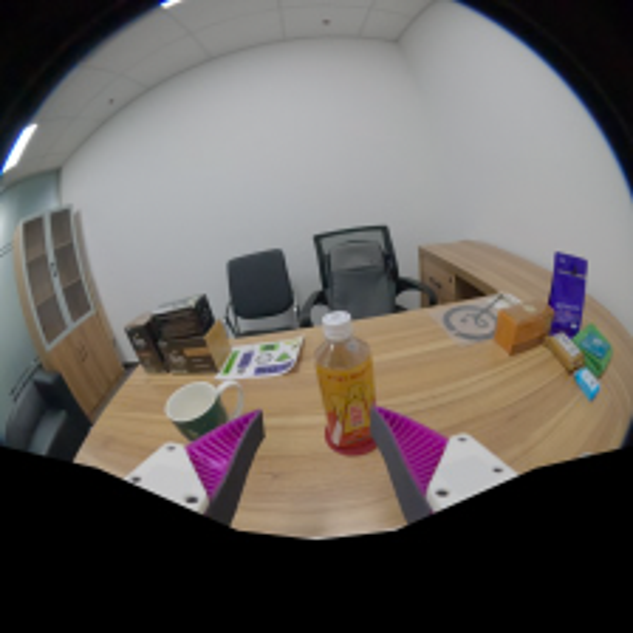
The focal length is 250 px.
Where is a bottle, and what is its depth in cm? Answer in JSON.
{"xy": [343, 360], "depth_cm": 23.9}
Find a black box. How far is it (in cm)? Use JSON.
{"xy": [187, 317], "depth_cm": 47.0}
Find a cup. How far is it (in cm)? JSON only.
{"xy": [193, 402], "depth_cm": 33.3}
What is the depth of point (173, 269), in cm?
156.6
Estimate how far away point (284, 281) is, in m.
1.382
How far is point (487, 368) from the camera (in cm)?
37.6
